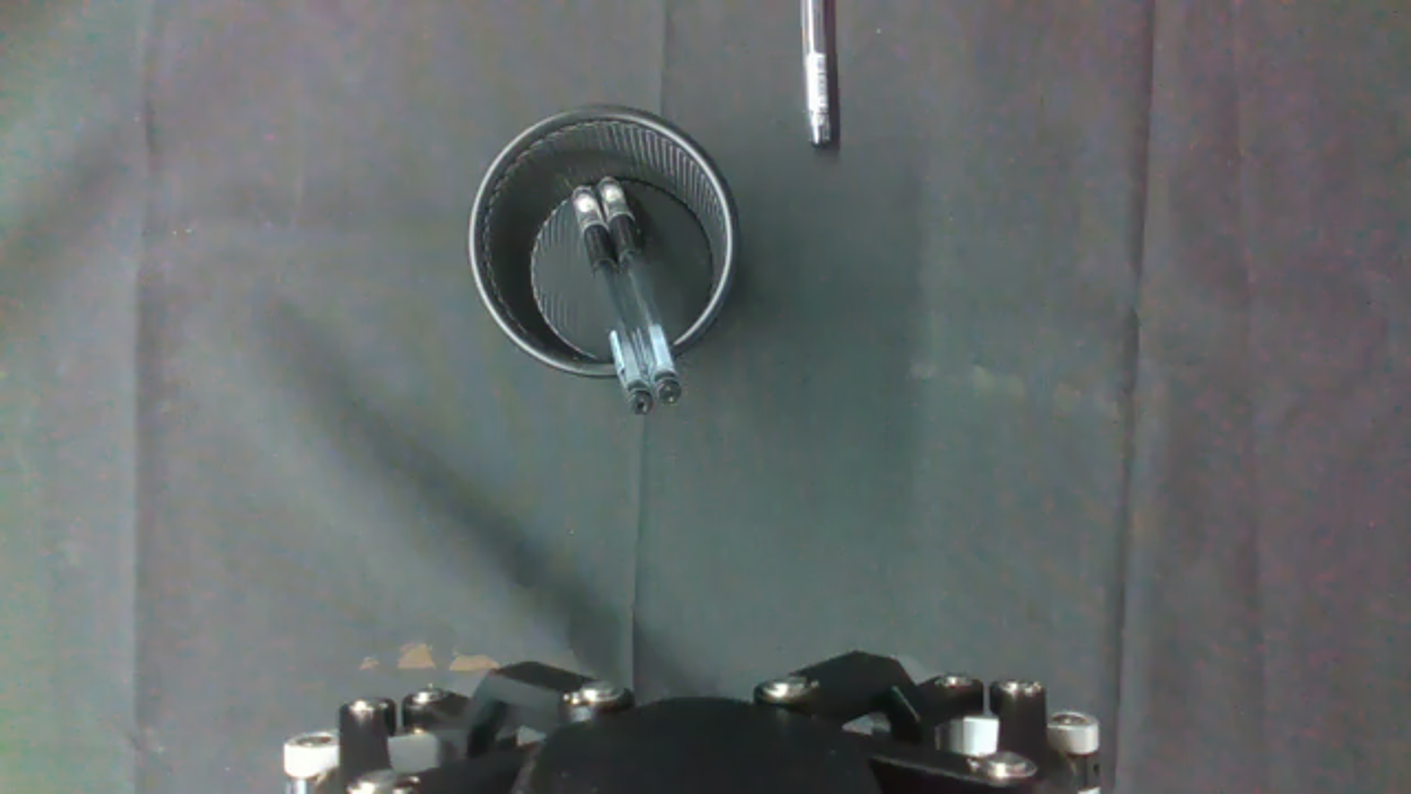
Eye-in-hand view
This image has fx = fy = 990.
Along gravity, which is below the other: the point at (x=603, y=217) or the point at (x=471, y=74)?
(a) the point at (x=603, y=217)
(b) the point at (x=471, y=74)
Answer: b
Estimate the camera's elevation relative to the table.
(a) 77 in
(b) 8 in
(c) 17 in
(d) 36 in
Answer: c
